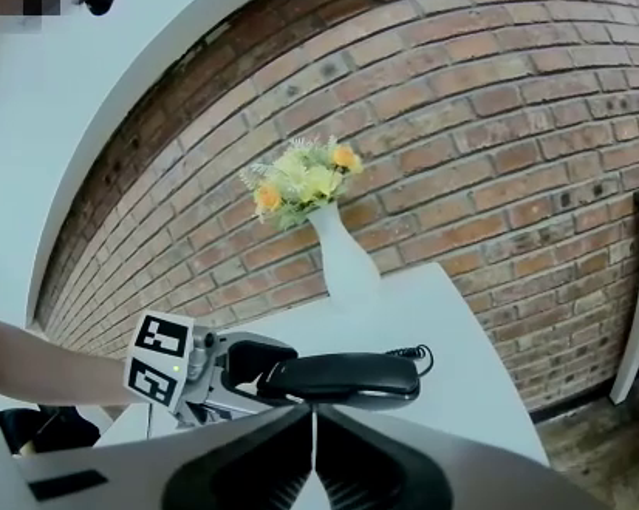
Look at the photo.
| depth gap the surface at [449, 195] vs the handset at [342, 376] | 22.6 cm |
| depth gap the surface at [433, 98] vs the surface at [243, 346] | 10.9 cm |
| depth gap the surface at [520, 311] vs the surface at [488, 405] | 30.0 cm |
| depth gap the surface at [220, 238] vs the surface at [416, 345] | 30.4 cm |
